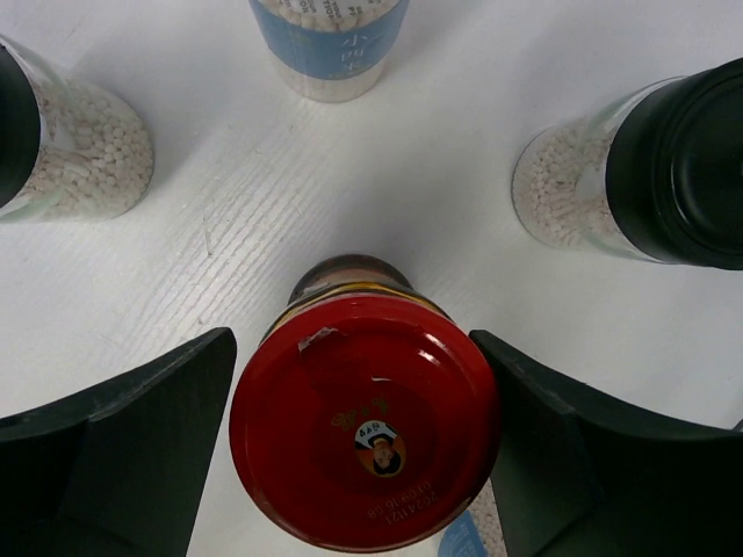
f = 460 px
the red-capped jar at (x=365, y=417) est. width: 0.062 metres
